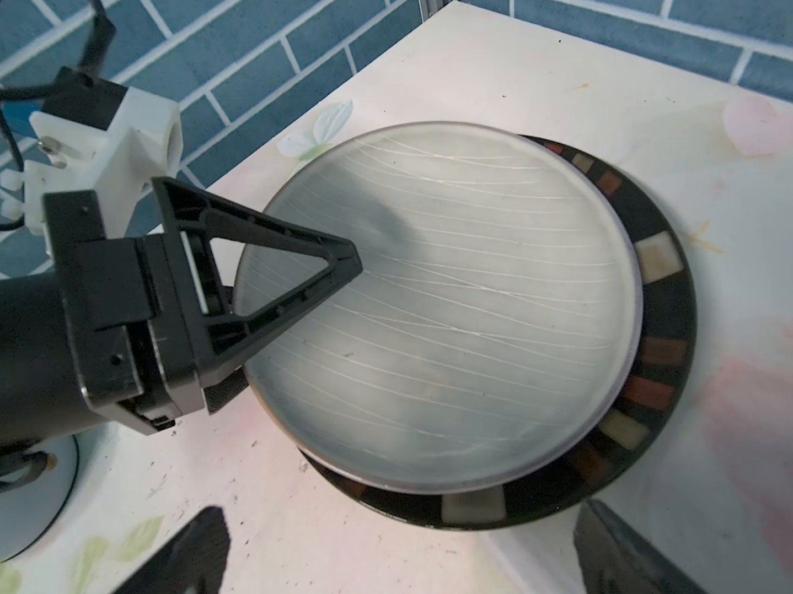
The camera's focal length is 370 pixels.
the grey plate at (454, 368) fingertip range: 0.105 meters
